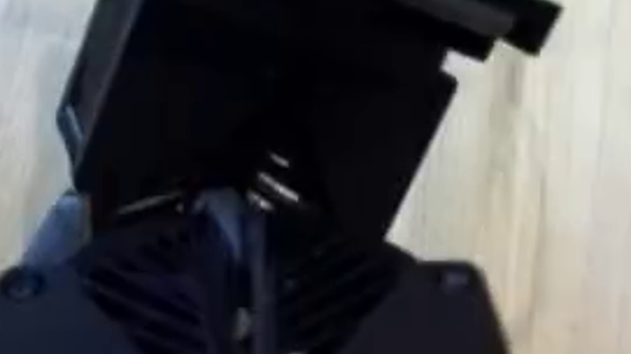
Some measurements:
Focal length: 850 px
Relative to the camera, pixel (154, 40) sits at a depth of 7 inches.
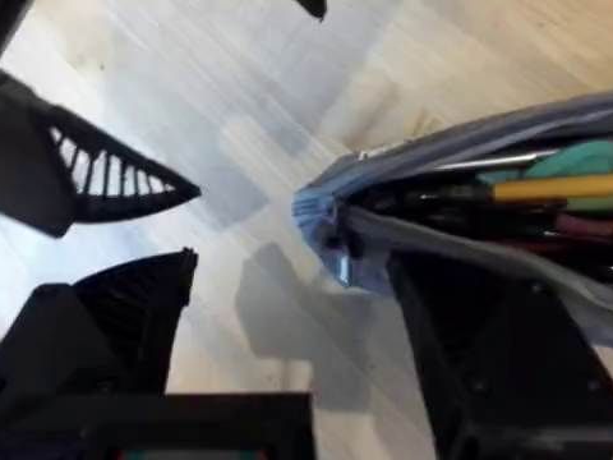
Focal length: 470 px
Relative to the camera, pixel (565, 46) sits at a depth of 10 inches.
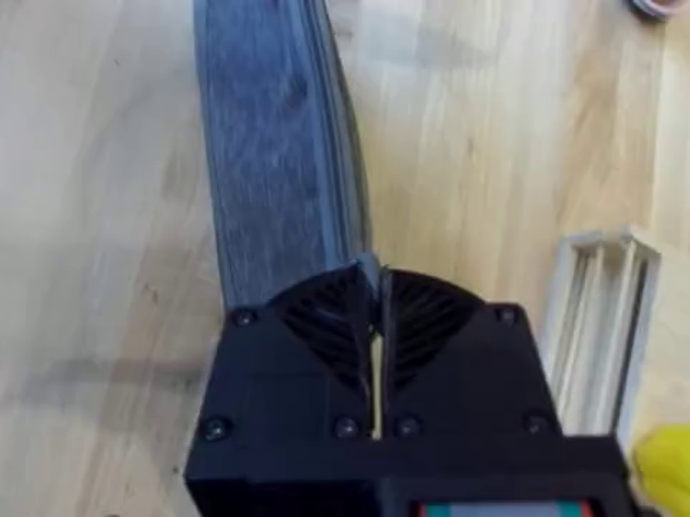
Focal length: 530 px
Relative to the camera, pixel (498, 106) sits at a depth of 15 inches.
